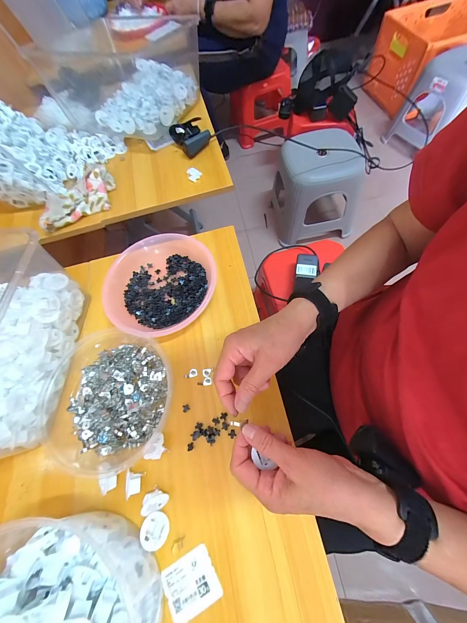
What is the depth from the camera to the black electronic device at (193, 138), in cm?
56.5
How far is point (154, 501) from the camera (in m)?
0.277
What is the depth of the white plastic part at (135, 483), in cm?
29.7
